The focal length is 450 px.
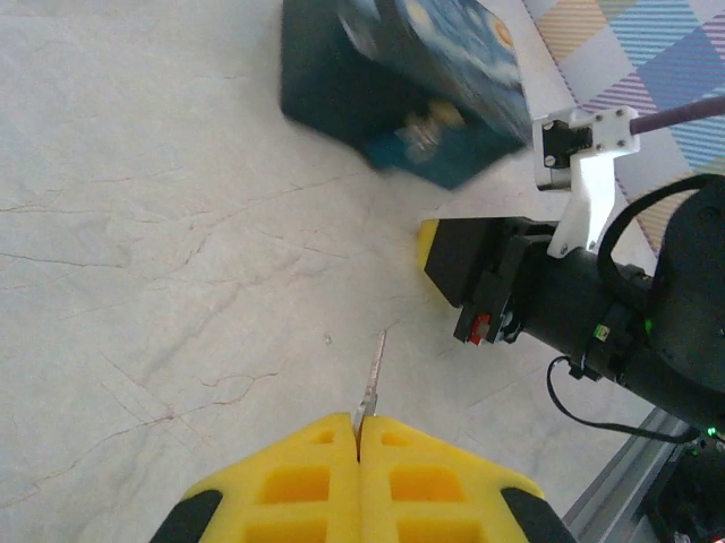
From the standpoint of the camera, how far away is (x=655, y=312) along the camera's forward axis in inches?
6.65

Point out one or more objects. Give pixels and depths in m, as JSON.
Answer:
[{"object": "dark blue box", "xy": [375, 102], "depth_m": 0.269}]

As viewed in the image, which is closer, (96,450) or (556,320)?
(96,450)

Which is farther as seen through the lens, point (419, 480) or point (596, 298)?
point (596, 298)

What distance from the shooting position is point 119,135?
212mm

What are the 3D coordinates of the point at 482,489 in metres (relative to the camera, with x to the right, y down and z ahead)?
(0.018, 0.031, 0.063)

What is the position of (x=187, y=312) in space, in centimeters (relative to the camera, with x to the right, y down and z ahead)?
(-7.6, 1.8, 20.0)

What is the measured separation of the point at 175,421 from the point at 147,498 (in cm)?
2.9

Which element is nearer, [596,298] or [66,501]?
[66,501]

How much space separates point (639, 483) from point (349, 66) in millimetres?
403

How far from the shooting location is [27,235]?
0.173 meters

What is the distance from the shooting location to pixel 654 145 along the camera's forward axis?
672mm

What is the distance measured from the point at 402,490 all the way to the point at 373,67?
0.735 ft

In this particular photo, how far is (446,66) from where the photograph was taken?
27.9 centimetres

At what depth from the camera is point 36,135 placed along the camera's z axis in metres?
0.189

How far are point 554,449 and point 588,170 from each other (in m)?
0.209

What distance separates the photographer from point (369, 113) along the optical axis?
27.8 centimetres

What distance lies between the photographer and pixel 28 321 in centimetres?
16.3
